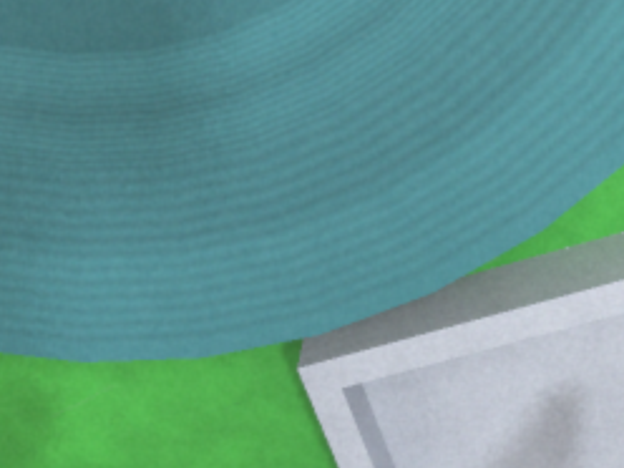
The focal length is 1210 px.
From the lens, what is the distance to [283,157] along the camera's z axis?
0.188m

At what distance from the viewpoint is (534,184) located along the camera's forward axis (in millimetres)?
182

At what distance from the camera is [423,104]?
18.2 centimetres

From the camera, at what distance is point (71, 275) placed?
0.647ft

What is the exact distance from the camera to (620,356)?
0.672 feet

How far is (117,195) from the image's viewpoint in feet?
0.634
